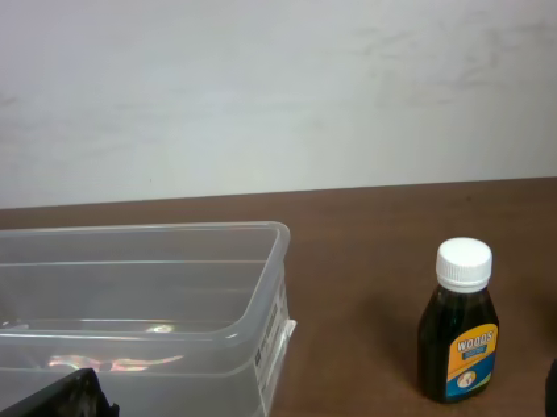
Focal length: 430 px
(1) Please say if the white cap near (464, 255) is on the left or right of the tool.
Solution: right
(2) how far r the fingers from the container near (148, 303)
Give it in centimetres. Digits only.
Solution: 33
(3) left shift needed to align gripper with the bottle near (458, 324)?
Solution: No.
(4) Along the gripper's pointing direction, would the bottle near (458, 324) lie beyond a 30 cm advance?
Solution: No.
(5) Range to the white cap near (464, 255) (centimetres)? Digits only.
Solution: 24
